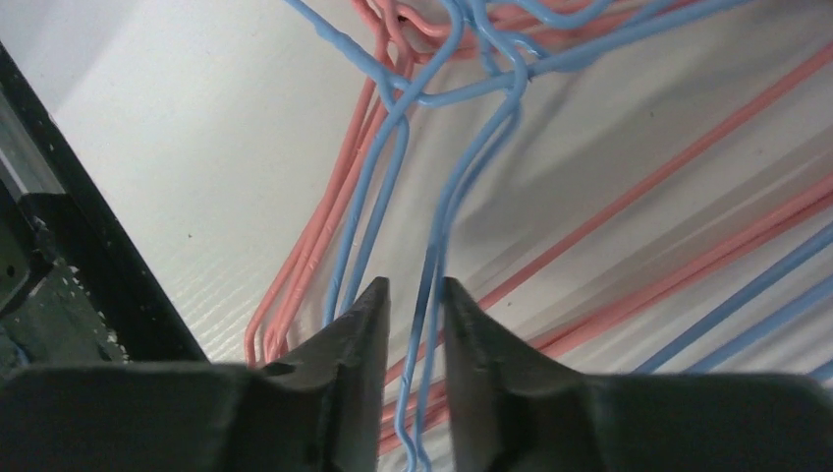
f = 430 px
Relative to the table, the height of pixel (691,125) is 0.0 centimetres.
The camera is 16.1 centimetres above the table.
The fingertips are 2.0 centimetres off the table.
